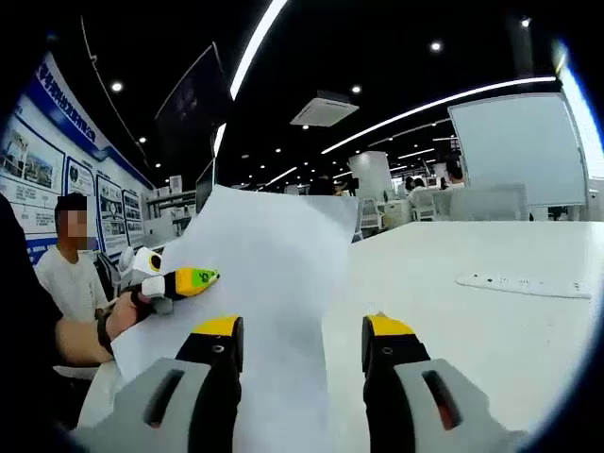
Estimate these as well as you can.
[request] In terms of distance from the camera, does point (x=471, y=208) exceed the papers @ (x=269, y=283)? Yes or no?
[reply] Yes
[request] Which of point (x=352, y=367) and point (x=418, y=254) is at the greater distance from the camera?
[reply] Point (x=418, y=254)
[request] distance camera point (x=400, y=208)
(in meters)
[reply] ~3.104 m
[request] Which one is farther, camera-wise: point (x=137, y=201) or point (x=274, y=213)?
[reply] Point (x=137, y=201)
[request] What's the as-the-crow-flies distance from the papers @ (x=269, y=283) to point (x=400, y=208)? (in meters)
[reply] ~3.410 m
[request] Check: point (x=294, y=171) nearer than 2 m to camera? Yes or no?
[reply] No
